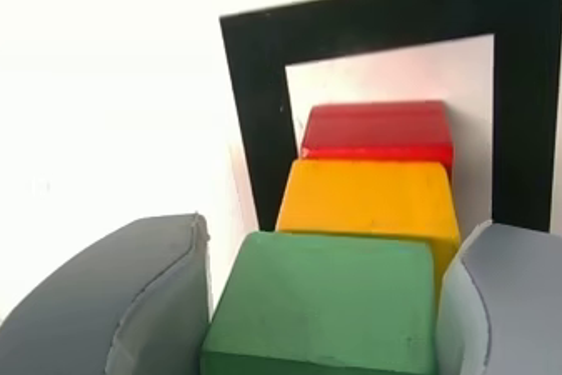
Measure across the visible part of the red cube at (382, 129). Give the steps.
True size ≈ 4.2 cm
Edge pixels: (306, 122), (451, 137)
Size in pixels = √((451 − 306)² + (137 − 122)²) = 146 px
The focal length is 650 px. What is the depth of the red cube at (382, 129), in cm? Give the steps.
Distance = focal length × true size ÷ size in pixels = 650 × 4.2 ÷ 146 = 18.7 cm
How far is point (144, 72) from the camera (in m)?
0.216
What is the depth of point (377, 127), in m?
0.186
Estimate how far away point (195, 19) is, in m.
0.203
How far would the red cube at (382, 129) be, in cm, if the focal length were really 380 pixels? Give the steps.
Distance = focal length × true size ÷ size in pixels = 380 × 4.2 ÷ 146 = 10.9 cm
